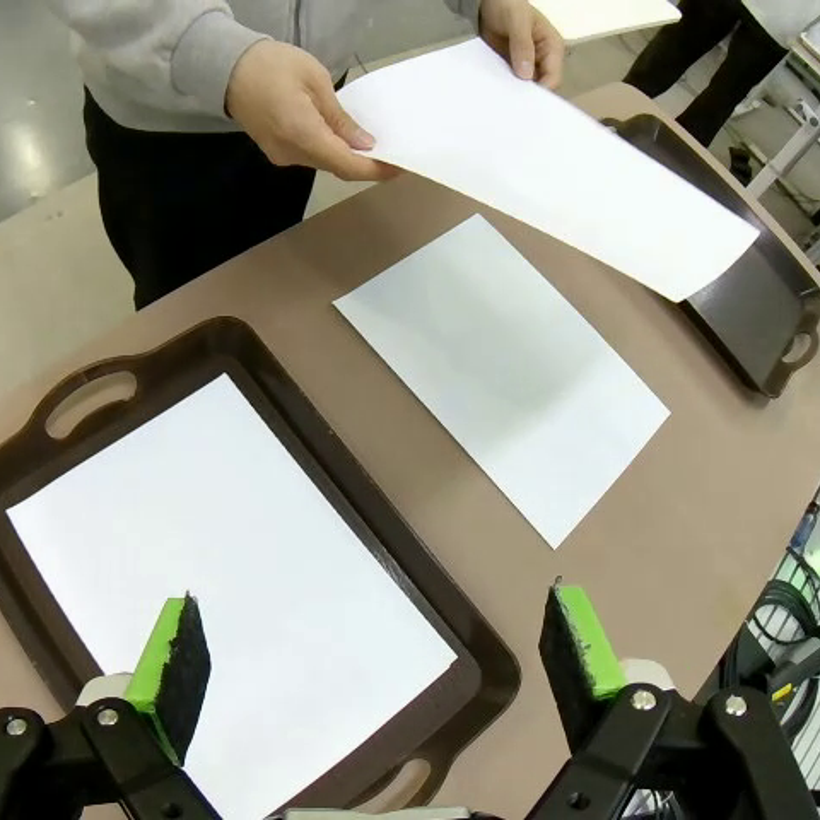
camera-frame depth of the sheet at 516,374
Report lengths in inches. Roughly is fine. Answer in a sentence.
It's about 22 inches away.
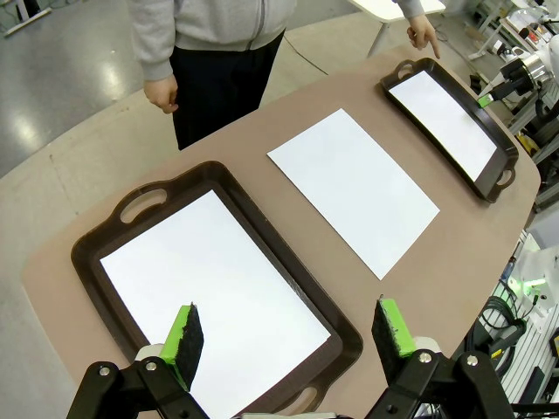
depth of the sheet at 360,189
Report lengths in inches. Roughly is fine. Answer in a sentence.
It's about 22 inches away.
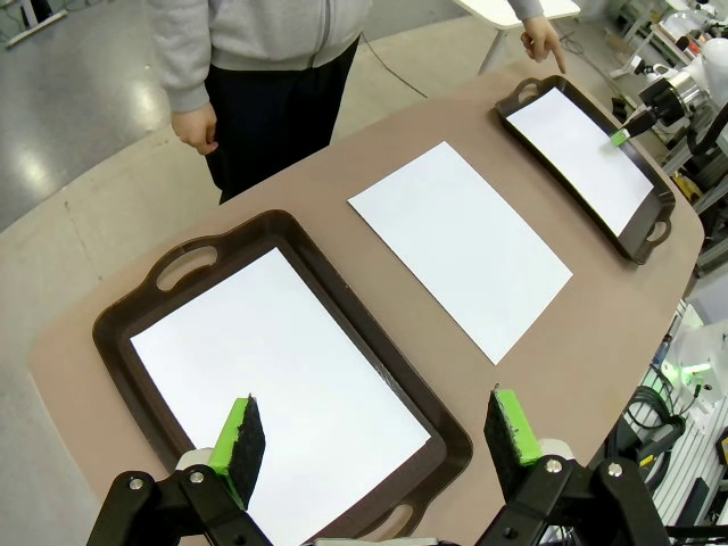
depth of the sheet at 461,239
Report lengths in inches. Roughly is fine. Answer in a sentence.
It's about 22 inches away.
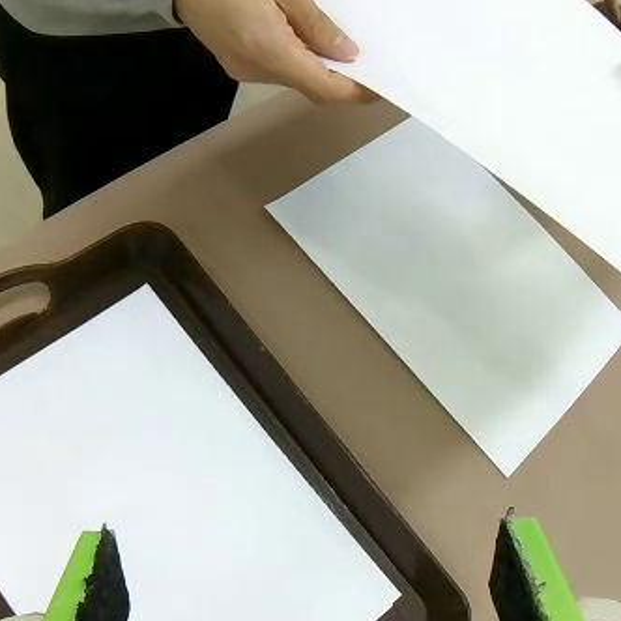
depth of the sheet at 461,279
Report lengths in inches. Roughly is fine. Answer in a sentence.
It's about 22 inches away.
